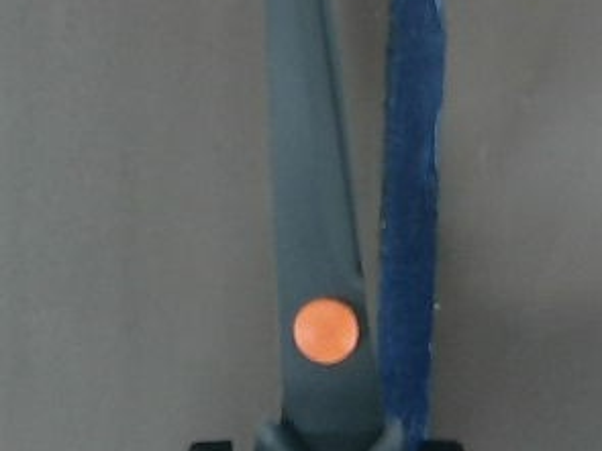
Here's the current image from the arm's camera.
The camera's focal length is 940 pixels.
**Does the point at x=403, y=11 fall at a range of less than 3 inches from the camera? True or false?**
false

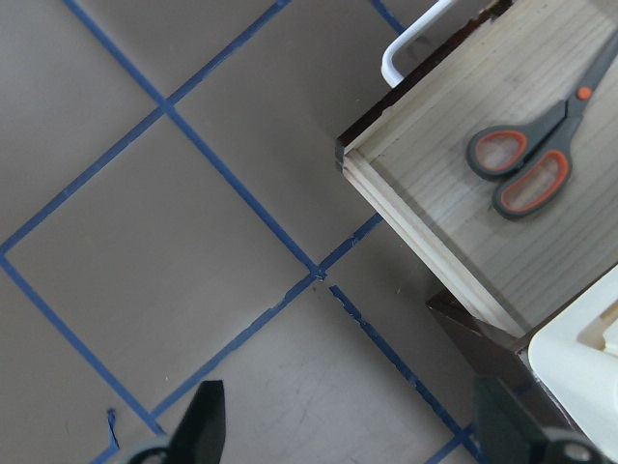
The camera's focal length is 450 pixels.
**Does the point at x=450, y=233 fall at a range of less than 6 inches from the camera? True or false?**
false

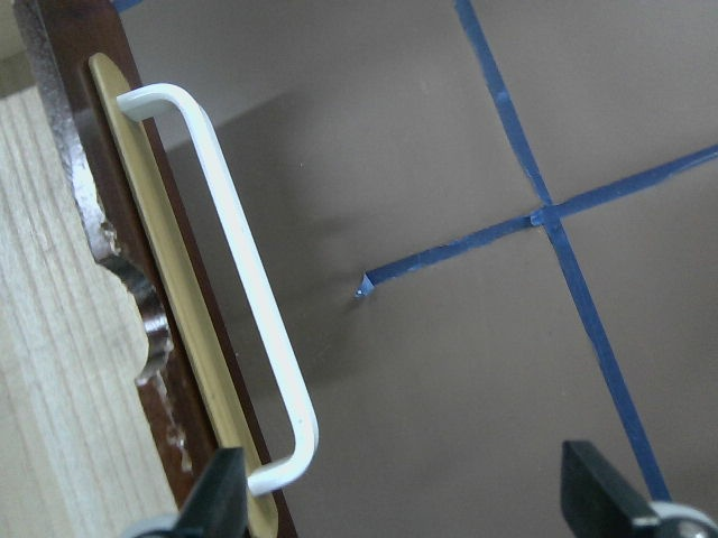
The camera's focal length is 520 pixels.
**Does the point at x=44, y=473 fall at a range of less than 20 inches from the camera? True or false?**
true

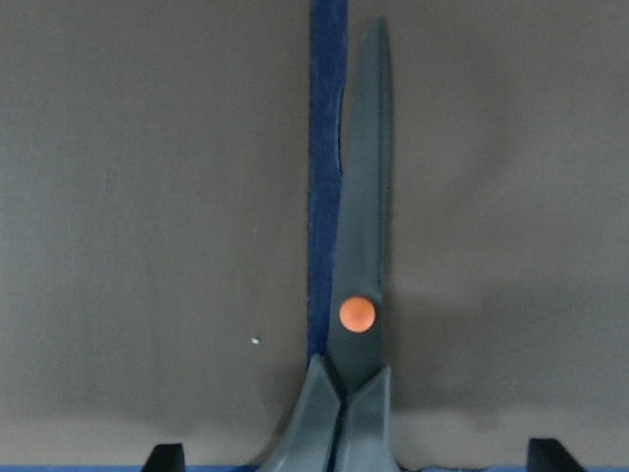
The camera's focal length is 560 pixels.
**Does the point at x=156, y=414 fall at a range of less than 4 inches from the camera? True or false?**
false

